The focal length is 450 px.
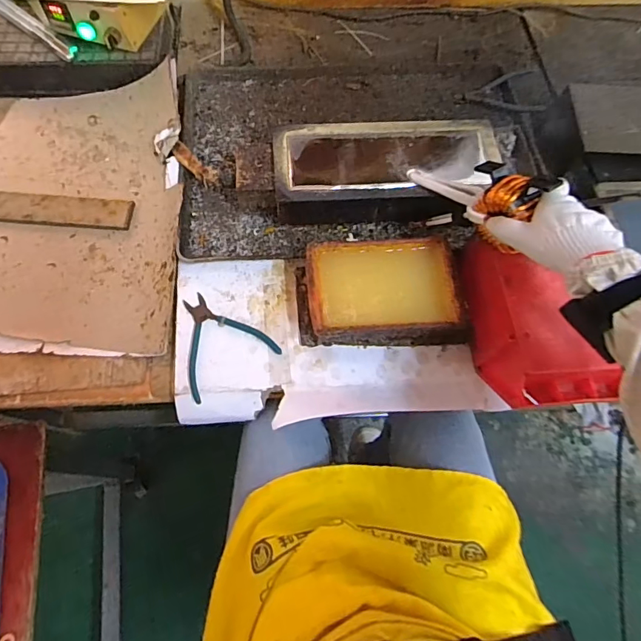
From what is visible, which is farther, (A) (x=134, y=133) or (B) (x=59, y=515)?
(B) (x=59, y=515)

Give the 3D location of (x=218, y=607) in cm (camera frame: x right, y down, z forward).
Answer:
(-11.3, 30.5, 53.5)

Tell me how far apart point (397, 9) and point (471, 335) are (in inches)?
29.15

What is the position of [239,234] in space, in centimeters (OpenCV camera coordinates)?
(-12.8, -13.7, 69.0)

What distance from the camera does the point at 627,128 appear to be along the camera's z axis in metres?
0.724

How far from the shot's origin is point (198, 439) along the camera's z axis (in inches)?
57.51

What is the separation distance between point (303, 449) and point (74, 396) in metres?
0.323

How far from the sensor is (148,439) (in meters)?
1.356

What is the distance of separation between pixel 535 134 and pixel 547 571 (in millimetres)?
1209

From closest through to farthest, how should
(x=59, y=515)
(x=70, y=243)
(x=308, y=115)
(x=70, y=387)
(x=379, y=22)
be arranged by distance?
(x=70, y=387)
(x=70, y=243)
(x=308, y=115)
(x=379, y=22)
(x=59, y=515)

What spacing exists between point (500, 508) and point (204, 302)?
47.0cm

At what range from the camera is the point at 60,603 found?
1207 mm

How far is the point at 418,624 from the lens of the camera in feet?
1.687

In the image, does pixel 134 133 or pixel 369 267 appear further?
pixel 134 133

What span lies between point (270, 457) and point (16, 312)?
42.7cm

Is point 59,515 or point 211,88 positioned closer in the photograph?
point 211,88

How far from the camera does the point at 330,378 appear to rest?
2.063ft

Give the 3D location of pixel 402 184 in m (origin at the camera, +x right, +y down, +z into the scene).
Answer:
(0.119, -0.202, 0.649)

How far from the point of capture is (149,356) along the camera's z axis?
2.110ft

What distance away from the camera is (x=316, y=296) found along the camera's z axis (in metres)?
0.594

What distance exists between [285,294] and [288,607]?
367 millimetres

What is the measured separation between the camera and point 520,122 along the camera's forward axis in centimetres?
80.5

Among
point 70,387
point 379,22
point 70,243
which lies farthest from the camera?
point 379,22
